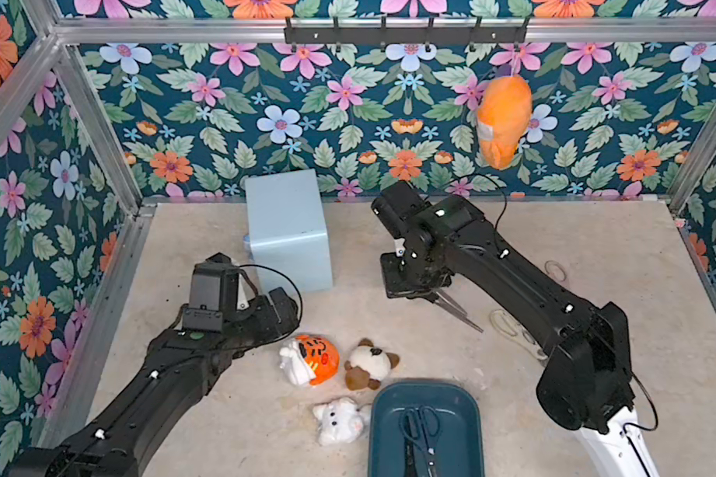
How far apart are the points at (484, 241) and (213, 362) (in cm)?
34.5
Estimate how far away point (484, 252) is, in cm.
66.7
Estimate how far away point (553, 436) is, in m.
0.904
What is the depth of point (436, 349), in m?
1.005
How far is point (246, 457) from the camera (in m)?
0.887
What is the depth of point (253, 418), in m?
0.926
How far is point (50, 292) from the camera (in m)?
0.992
